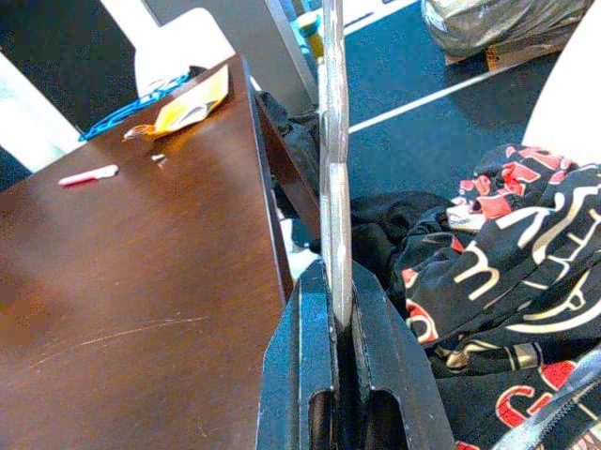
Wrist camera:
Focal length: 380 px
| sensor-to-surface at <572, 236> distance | 28 cm |
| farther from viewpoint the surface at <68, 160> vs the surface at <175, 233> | the surface at <68, 160> |
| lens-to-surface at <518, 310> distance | 28 cm |
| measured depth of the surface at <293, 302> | 9 cm |
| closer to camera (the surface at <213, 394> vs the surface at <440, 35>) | the surface at <213, 394> |
